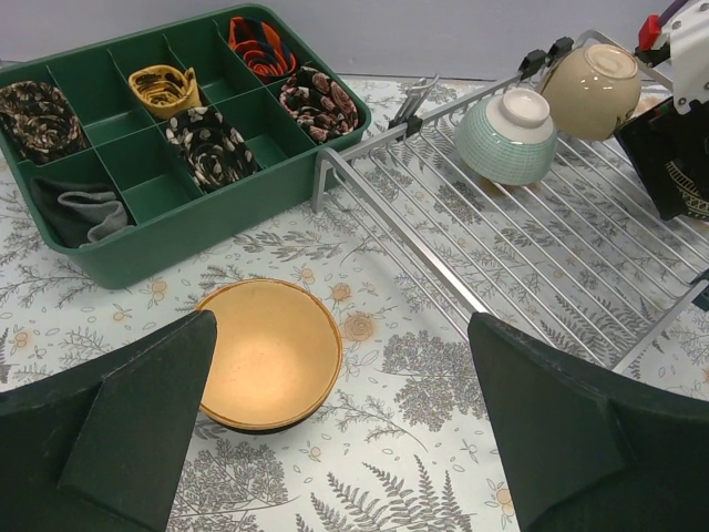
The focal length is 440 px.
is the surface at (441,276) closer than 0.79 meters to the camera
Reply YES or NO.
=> YES.
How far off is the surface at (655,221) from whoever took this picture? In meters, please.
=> Approx. 0.512 meters.
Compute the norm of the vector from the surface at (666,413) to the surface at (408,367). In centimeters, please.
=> Approx. 33.3 centimeters.
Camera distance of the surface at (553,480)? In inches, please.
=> Approx. 3.6 inches.
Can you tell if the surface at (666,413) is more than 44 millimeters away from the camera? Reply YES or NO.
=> YES.
